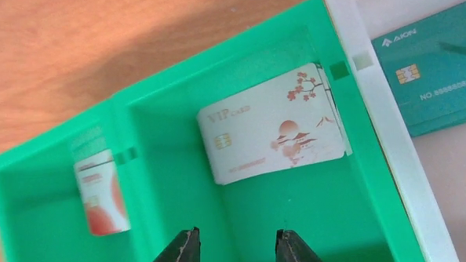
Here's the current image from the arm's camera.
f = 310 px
relative position of the teal card at x=434, y=60 wrt fingertips in gripper coords
a: right by 0.108 meters, down by 0.037 meters, forward by 0.100 meters b: left by 0.108 meters, down by 0.037 meters, forward by 0.100 meters c: left by 0.108 meters, up by 0.037 meters, forward by 0.100 meters d: right by 0.108 meters, up by 0.037 meters, forward by 0.100 meters
d
What is the remaining forward travel for the fingers to reach the white credit card at x=280, y=125?
a: 0.034 meters b: 0.050 meters c: 0.112 meters d: 0.075 meters
c
Where does the white credit card at x=280, y=125 sit laterally compared with the fingertips?
a: right by 0.027 meters b: left by 0.027 meters
a
